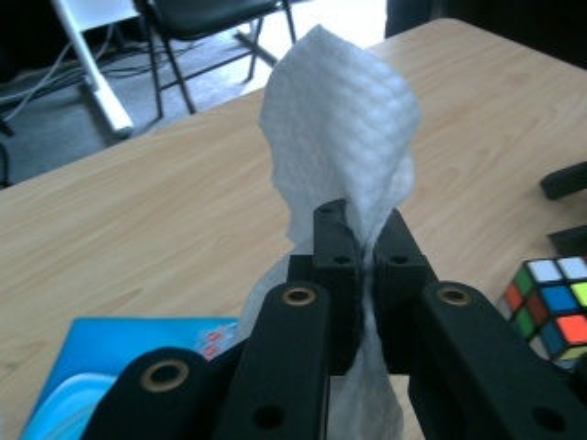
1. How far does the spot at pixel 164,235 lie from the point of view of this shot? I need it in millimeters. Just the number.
346
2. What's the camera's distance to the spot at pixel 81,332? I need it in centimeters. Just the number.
21.5
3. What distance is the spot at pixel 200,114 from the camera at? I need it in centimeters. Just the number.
46.9
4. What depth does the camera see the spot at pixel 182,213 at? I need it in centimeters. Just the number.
36.3
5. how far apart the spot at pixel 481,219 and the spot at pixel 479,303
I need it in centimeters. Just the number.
29.4
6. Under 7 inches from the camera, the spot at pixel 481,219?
No
